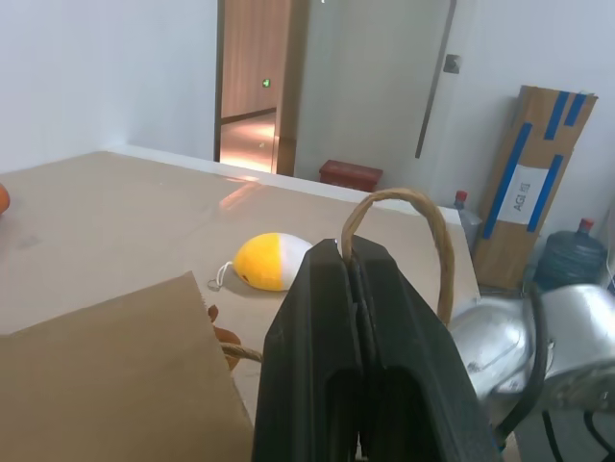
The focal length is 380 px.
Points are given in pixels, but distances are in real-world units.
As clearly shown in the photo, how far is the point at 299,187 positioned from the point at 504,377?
0.624 meters

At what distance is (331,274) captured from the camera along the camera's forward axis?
0.073 metres

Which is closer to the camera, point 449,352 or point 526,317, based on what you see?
point 449,352

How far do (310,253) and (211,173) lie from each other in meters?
0.755

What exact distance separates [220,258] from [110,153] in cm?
52.8

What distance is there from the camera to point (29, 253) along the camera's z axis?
16.85 inches

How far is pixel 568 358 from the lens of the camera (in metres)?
0.209

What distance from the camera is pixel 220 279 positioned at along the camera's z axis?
1.382ft

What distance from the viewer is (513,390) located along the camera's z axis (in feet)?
0.675

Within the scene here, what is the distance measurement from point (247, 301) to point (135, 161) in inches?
22.04

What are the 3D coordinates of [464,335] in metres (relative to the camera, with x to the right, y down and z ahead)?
(0.092, 0.060, 0.219)

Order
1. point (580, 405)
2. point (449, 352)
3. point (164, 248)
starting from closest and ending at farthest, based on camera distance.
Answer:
point (449, 352)
point (580, 405)
point (164, 248)

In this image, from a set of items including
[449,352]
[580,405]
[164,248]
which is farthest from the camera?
[164,248]

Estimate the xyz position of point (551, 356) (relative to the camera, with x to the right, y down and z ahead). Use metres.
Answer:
(0.138, 0.070, 0.211)

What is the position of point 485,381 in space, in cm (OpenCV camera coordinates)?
(9.5, 8.0, 20.0)

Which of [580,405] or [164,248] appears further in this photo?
[164,248]

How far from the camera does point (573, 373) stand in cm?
20.8

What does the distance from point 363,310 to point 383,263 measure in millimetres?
14

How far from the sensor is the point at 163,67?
0.929 m

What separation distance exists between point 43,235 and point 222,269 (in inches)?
9.29

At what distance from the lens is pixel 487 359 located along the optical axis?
206 mm

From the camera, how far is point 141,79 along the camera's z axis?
87.7 cm
